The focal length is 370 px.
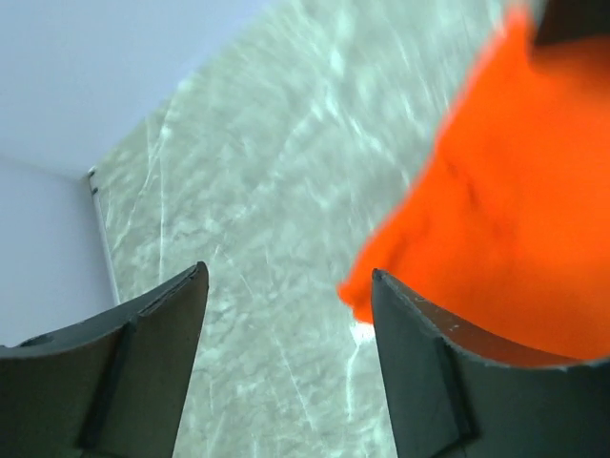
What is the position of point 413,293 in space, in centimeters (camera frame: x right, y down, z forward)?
(3.4, 1.9, 11.5)

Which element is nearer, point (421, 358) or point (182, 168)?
point (421, 358)

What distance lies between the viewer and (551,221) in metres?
0.218

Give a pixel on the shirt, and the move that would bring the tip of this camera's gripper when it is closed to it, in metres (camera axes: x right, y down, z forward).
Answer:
(515,191), offset (0.140, -0.043, 0.085)

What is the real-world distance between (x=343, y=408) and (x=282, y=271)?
4.82 inches

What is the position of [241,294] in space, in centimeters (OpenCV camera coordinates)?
(-5.9, 5.9, 35.2)

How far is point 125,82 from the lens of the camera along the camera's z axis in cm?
42.7

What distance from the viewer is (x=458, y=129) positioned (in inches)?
10.35

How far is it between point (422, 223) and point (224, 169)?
8.46 inches

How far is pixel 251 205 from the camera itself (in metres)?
0.362

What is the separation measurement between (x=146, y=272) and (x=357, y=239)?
25.5 cm

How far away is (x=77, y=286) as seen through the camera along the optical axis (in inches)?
18.05

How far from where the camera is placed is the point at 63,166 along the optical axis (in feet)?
1.669

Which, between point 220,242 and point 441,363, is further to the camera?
point 220,242

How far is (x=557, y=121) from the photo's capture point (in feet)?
0.757

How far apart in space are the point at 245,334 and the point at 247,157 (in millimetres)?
171

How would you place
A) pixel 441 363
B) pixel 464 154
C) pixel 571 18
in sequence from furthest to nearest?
pixel 464 154, pixel 571 18, pixel 441 363

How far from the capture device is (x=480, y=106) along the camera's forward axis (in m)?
0.257
